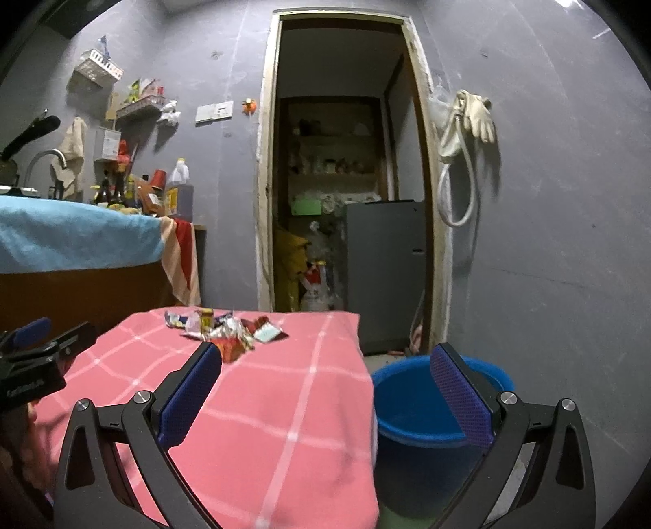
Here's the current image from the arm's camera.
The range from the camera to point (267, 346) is 38cm.
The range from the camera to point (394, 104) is 170cm.
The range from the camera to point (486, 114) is 60cm.
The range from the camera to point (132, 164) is 85cm.
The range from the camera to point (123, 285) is 43cm.
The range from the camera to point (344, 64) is 152cm.
